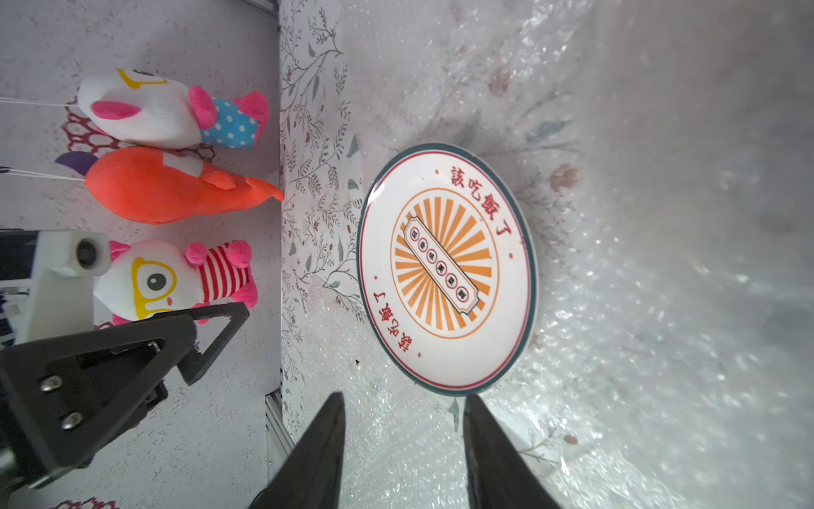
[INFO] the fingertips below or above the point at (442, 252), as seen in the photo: below
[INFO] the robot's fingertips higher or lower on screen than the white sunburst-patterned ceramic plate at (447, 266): lower
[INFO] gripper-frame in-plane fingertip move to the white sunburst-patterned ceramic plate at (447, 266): right 3.4 cm, then down 2.5 cm
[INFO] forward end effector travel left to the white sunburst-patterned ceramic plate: 13.6 cm
